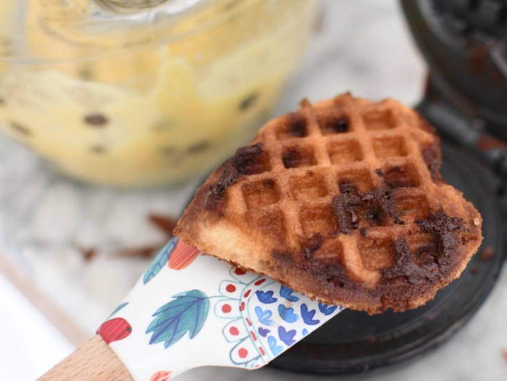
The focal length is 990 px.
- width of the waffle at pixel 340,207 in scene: 0.098 m
